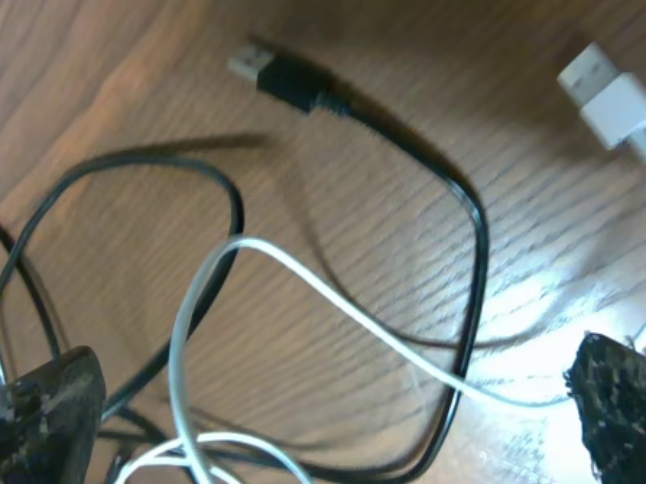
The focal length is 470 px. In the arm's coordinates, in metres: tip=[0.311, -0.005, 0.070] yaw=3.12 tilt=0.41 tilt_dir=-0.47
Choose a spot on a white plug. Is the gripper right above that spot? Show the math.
White plug: pixel (620, 109)
Spot straight below the gripper: (410, 267)
Offset right in the picture ≈ 0.056 m
Offset up in the picture ≈ 0.057 m
Picture right, in the arm's axes = (cos(yaw), sin(yaw)) = (cos(3.12), sin(3.12)) = (-1.000, 0.022)
Picture up, in the arm's axes = (-sin(yaw), cos(yaw)) = (-0.022, -1.000)
Move = offset right · picture right + offset up · picture up = 0.056 · (-1.000, 0.022) + 0.057 · (-0.022, -1.000) = (-0.057, -0.056) m
Goal = tip + move = (0.311, -0.005) + (-0.057, -0.056) = (0.254, -0.061) m
Length of the move = √((-0.057)² + (-0.056)²) = 0.080 m
Lined up (within 0.02 m)? 0.080 ≥ 0.02, so no
